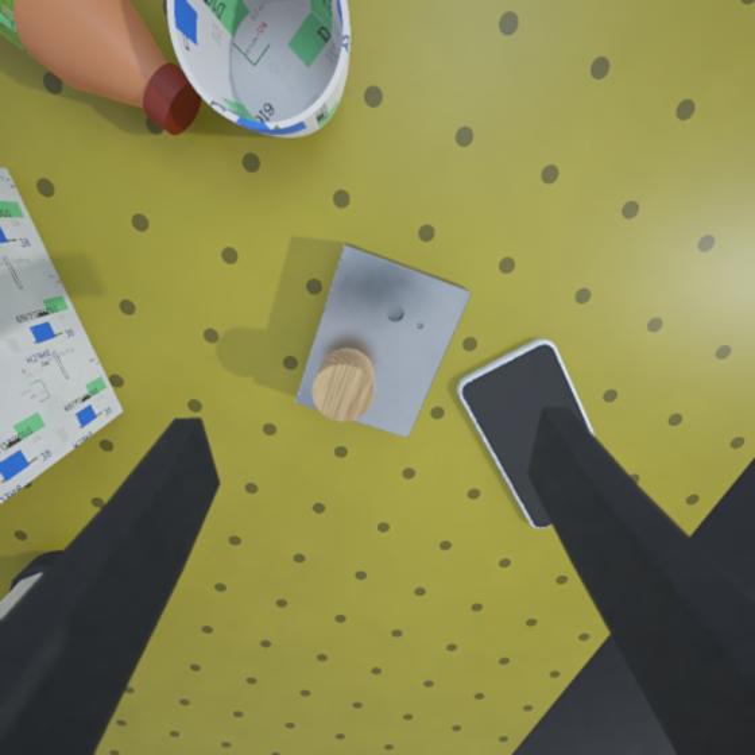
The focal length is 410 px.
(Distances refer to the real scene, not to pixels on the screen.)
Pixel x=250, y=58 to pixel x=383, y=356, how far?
~183 millimetres

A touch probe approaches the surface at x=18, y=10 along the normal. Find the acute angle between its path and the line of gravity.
~22 deg

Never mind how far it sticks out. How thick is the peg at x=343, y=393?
~36 millimetres

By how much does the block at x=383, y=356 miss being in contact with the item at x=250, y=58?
~60 millimetres

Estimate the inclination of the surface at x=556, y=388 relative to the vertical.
~90 deg

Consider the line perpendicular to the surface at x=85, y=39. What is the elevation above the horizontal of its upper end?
~67 deg

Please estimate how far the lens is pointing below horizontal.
~69 deg

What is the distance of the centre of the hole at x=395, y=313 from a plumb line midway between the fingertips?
~13 millimetres

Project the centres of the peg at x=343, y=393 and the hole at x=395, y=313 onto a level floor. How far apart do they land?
~51 millimetres

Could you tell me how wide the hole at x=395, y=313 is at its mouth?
~11 millimetres

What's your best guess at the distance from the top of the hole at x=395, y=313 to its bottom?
~9 millimetres

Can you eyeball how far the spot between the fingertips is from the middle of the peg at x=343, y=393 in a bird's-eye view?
~41 millimetres

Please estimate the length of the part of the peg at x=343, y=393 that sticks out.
~32 millimetres

